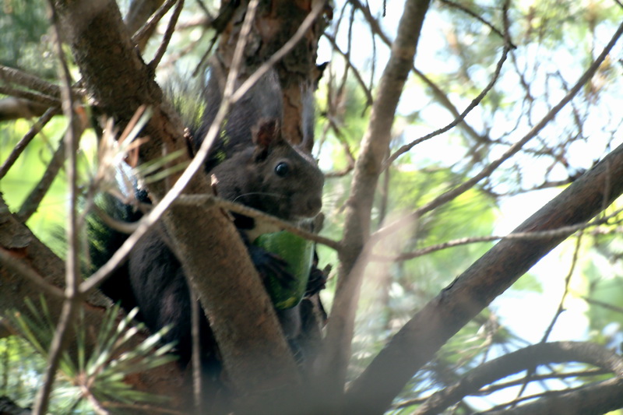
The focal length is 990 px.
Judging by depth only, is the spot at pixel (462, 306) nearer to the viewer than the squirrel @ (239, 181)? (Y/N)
Y.
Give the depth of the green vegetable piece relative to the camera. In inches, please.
Estimated at 20.0 in.
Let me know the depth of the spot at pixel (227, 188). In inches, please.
Depth: 23.4 in.
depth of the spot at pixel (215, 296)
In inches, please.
Roughly 17.5 in.
